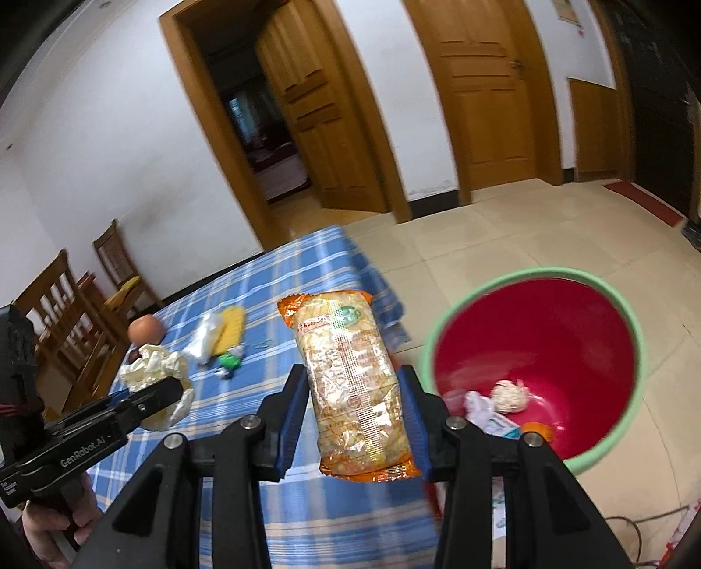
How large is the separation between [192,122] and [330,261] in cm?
150.0

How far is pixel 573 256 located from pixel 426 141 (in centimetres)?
102.6

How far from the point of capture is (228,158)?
1.282m

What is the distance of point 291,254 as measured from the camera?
0.472 meters

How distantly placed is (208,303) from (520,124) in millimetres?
2238

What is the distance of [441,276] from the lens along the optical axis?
116.1 centimetres

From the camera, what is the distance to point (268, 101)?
2.815 meters

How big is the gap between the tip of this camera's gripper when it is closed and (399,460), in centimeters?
4.7

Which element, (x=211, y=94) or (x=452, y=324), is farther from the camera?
(x=211, y=94)

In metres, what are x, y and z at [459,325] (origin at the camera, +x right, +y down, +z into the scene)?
(0.129, 0.026, 0.301)

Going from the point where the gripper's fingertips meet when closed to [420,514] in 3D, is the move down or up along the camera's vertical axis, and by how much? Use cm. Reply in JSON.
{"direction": "down", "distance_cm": 10.3}

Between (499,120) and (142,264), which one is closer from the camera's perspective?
(499,120)

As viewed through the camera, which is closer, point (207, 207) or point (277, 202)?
point (207, 207)

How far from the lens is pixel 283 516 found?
0.511 ft

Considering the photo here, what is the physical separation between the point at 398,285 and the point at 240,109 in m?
3.561

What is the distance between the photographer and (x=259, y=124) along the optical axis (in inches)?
119.29

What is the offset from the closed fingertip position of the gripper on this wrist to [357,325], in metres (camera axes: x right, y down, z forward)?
(0.002, -0.026, 0.002)

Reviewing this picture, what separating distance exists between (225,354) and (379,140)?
144.1 cm

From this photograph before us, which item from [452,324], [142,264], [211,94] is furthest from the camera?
[142,264]

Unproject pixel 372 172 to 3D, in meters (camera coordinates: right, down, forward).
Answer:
(0.142, -0.885, 1.657)

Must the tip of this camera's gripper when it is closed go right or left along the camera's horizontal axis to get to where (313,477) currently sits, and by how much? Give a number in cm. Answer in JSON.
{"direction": "left", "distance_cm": 3.0}

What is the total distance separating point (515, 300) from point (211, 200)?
169.0 centimetres

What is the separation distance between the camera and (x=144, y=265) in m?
1.599

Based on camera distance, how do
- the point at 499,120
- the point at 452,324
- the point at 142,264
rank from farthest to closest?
the point at 142,264, the point at 499,120, the point at 452,324

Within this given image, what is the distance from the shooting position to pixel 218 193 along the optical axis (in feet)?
4.625

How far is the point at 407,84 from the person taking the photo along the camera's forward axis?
43.15 inches

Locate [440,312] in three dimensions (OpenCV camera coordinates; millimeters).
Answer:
(347, 33, 1006)
